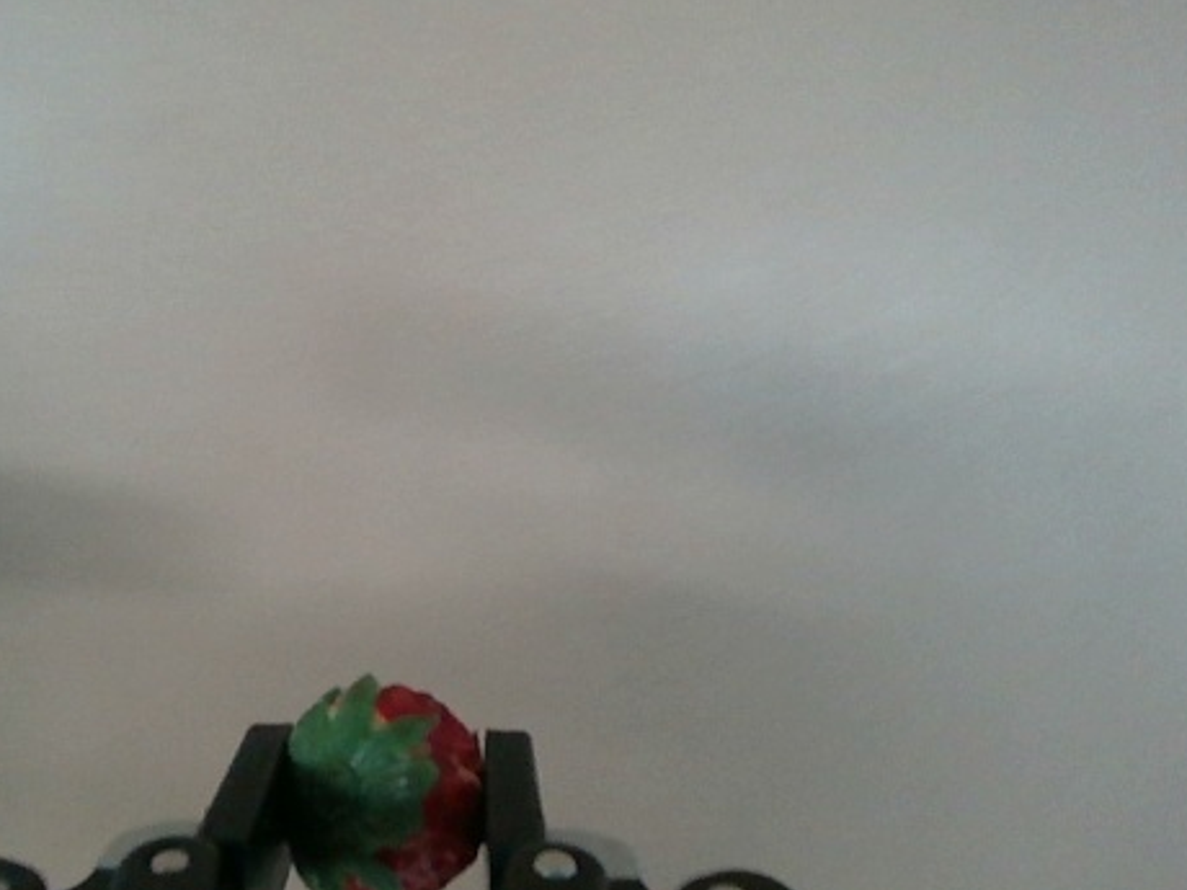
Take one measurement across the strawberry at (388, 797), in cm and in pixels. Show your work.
Physical size ≈ 2.7 cm
Endpoints: (292, 797), (481, 797)
Apparent size = 481 − 292 = 189 px
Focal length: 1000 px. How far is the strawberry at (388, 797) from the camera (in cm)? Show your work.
Depth = focal length × physical size ÷ apparent size = 1000 × 2.7 ÷ 189 = 14.3 cm
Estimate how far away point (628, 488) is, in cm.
28.6
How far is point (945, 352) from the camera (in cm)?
29.0
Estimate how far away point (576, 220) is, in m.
0.270
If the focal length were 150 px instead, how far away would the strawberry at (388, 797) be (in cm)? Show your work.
Depth = focal length × physical size ÷ apparent size = 150 × 2.7 ÷ 189 = 2.1 cm
